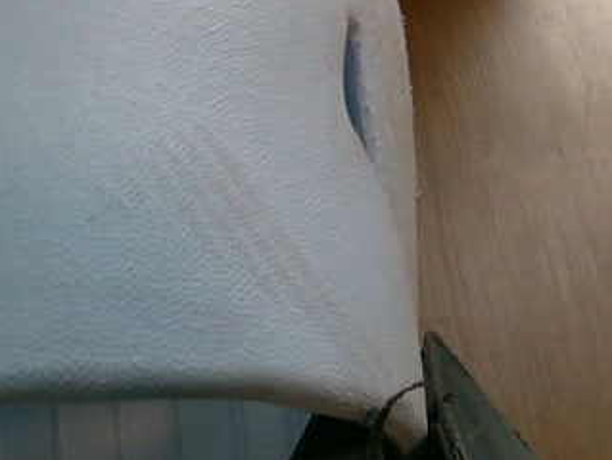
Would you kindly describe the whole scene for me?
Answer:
A pale bluish-white item with a narrow opening near its right edge fills most of the view, and dark gripper parts are at its lower corner. A brown wood-grain surface is on the right, and a bluish area with faint vertical lines shows at the lower left.
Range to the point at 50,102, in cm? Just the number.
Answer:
6.9
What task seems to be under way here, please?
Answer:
The gripper seems to be grasping or handling a pale, soft-looking item by its corner.
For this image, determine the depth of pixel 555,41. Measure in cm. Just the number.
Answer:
64.5
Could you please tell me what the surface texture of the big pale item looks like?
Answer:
Fine, pebbly wrinkles
